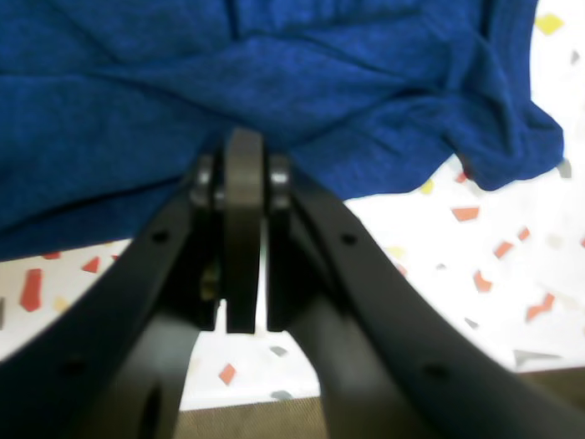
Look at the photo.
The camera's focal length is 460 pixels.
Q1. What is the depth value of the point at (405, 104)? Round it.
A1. Around 8 in.

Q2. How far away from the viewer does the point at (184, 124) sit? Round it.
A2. I'd estimate 8 in.

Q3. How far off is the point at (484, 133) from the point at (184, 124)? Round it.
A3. It comes to 5 in.

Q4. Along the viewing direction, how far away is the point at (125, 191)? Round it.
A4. About 8 in from the camera.

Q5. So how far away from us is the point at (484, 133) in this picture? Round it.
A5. It's 8 in away.

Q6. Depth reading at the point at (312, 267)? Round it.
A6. It's roughly 3 in from the lens.

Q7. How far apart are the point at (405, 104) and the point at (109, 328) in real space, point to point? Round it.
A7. Close to 7 in.

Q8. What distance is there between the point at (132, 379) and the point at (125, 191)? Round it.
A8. About 6 in apart.

